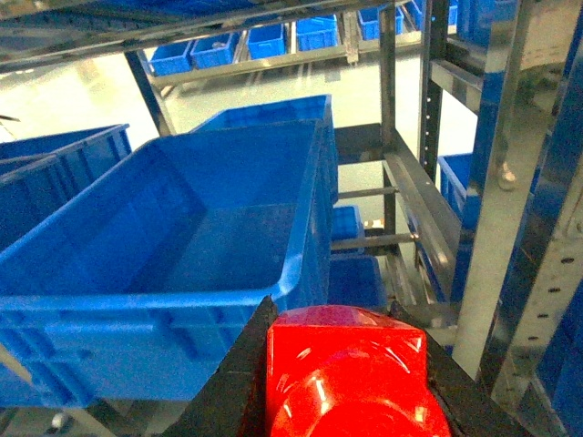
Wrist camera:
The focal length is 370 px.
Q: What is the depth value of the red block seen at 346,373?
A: 6.5 centimeters
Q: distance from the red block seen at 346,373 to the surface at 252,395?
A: 1.7 centimeters
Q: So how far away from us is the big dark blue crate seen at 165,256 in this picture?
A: 63.4 centimeters
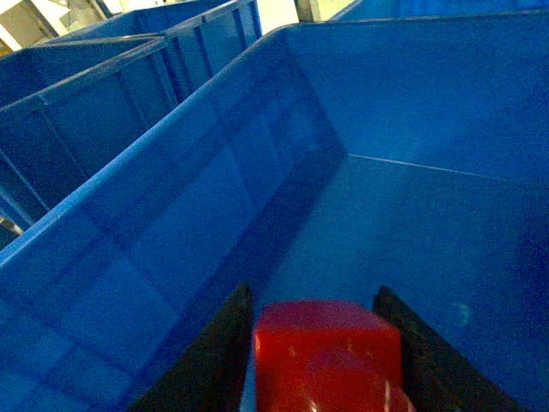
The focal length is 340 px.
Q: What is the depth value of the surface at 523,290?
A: 28.1 centimeters
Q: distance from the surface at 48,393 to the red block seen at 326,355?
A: 24.1 centimeters
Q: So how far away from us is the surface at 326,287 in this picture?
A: 32.8 centimeters
